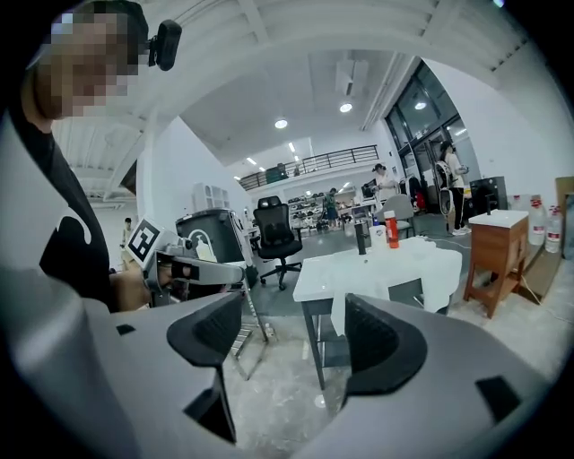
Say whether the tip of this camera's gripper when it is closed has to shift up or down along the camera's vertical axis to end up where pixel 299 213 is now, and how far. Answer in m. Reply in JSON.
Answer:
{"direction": "up", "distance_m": 0.788}

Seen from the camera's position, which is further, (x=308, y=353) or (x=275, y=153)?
(x=275, y=153)

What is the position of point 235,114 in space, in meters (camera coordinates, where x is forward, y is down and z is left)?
(4.567, -4.933, 2.300)

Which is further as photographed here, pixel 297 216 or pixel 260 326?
pixel 297 216

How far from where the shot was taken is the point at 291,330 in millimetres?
1016

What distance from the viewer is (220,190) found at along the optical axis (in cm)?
308.3

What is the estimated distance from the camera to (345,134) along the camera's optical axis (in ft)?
19.168

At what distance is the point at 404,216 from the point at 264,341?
192.8 centimetres

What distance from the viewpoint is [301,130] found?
5.880m

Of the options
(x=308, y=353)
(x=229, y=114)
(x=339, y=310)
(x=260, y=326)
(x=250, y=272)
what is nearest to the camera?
(x=339, y=310)

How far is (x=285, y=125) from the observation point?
16.593 feet

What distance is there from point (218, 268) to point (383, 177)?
349.9 cm

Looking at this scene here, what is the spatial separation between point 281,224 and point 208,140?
23.675ft

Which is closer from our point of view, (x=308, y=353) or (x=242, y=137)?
(x=308, y=353)

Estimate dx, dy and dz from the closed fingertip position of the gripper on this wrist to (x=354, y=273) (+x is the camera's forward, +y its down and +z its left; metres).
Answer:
(0.429, 0.145, -0.293)

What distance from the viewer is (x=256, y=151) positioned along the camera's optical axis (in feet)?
21.489

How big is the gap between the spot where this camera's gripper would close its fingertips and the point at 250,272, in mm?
1815

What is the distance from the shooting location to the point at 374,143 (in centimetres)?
563.9

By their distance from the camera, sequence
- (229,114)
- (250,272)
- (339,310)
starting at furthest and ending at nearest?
(229,114)
(250,272)
(339,310)

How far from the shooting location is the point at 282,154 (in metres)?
6.767

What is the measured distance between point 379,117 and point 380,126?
1.396ft

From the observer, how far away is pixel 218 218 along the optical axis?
4.413 ft

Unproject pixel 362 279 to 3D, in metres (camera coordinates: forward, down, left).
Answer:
(0.468, 0.198, -0.287)

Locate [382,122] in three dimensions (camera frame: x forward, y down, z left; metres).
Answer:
(4.416, -4.809, -4.243)

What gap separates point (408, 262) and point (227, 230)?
1565 mm

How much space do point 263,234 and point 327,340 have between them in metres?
1.532

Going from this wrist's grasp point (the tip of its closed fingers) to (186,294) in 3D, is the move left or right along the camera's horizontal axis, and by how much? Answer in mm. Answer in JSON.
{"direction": "left", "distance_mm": 154}
